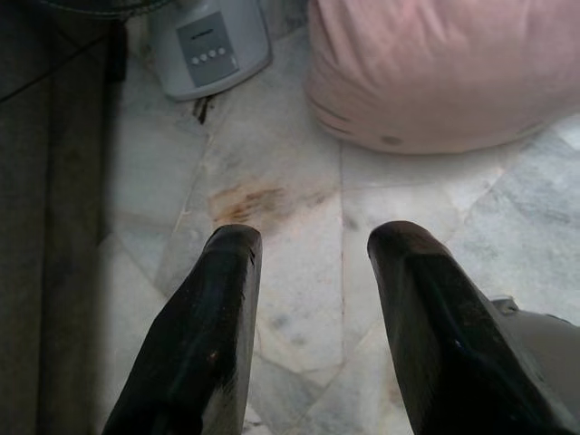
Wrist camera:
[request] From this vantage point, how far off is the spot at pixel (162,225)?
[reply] It's 29.1 in away.
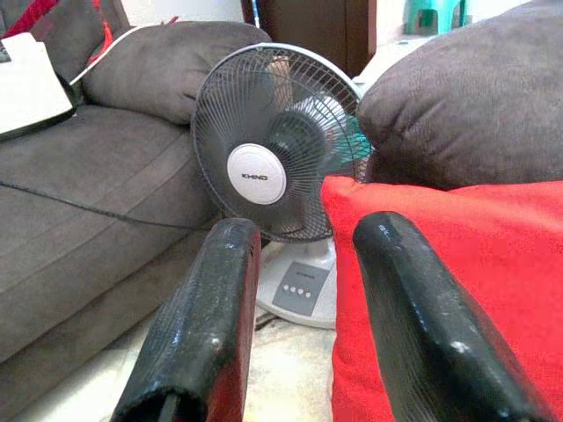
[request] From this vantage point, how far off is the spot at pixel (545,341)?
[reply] It's 8.6 in away.
